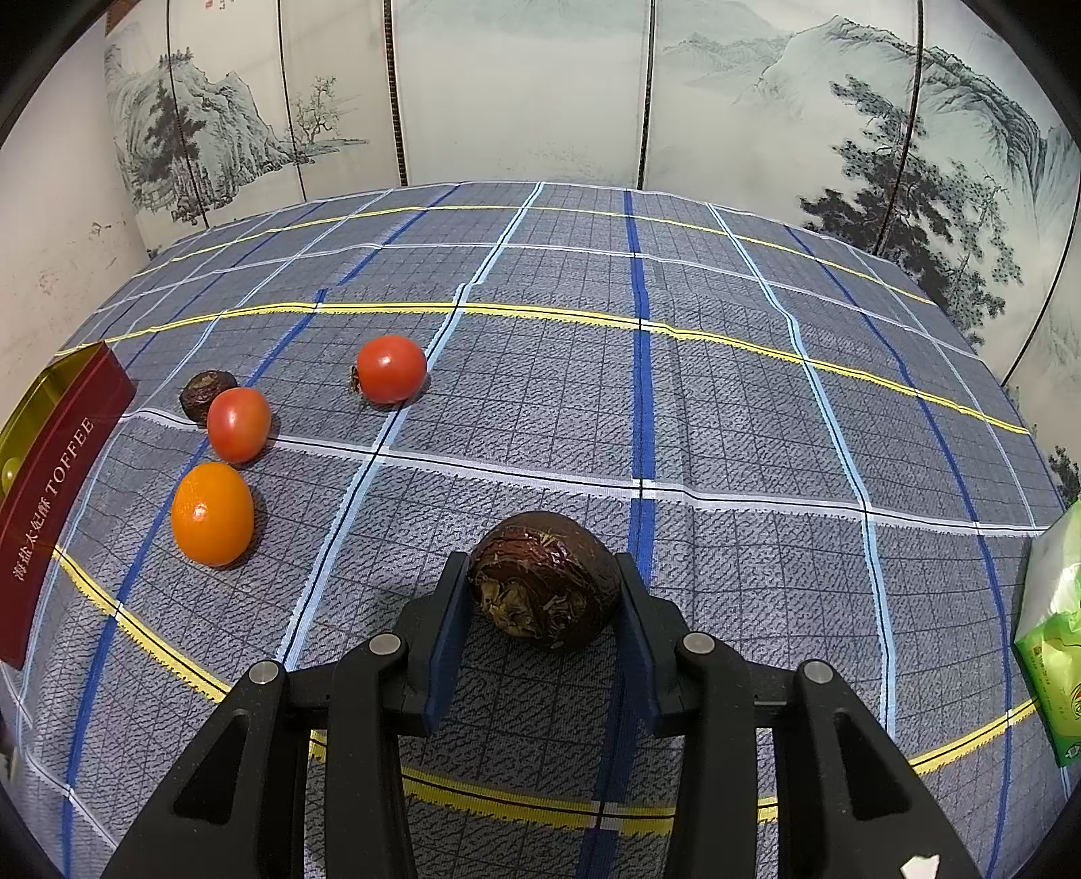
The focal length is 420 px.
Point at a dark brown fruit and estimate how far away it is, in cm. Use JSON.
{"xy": [544, 582], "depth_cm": 9.1}
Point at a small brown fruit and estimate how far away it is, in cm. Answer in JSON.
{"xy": [203, 395], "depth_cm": 15.8}
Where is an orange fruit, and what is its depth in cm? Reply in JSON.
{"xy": [211, 513], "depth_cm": 10.8}
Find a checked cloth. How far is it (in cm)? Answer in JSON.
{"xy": [744, 406], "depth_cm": 17.5}
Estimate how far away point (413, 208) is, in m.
0.374
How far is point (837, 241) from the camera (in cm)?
38.8
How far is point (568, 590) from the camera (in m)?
0.091
